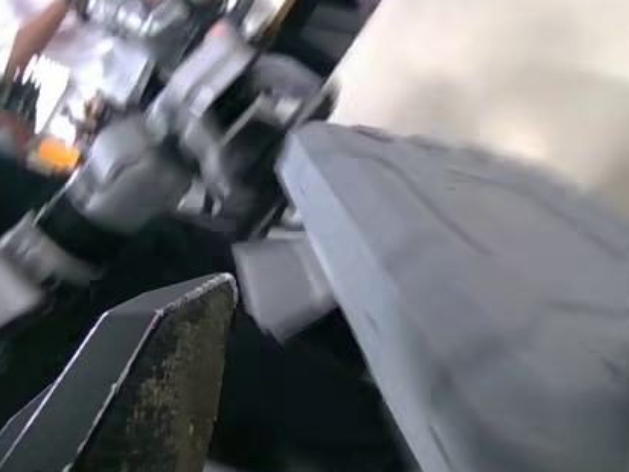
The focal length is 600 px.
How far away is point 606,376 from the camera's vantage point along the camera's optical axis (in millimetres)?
86

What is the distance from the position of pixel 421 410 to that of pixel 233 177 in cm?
25.4

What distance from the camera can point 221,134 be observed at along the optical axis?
1.054ft

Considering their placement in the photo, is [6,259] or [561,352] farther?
[6,259]

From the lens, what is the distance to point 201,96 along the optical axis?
31.6 cm

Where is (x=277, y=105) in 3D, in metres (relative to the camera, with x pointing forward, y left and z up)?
(0.318, 0.019, 0.068)

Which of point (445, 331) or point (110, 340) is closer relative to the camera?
point (110, 340)

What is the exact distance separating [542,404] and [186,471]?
50 mm

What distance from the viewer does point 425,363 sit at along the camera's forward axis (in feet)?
0.304

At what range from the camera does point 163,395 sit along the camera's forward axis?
7.3 centimetres

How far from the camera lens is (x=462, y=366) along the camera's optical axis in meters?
0.089

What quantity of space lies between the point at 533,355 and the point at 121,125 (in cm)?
34.1

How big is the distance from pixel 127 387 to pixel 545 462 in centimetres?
5.5

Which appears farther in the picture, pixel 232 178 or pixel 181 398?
pixel 232 178

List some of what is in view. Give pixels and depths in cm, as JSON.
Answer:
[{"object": "lid", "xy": [474, 347], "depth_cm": 9.1}]

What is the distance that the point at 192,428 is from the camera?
0.081m

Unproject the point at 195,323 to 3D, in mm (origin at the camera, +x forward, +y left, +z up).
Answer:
(85, 17, -12)

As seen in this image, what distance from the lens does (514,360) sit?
3.48 inches
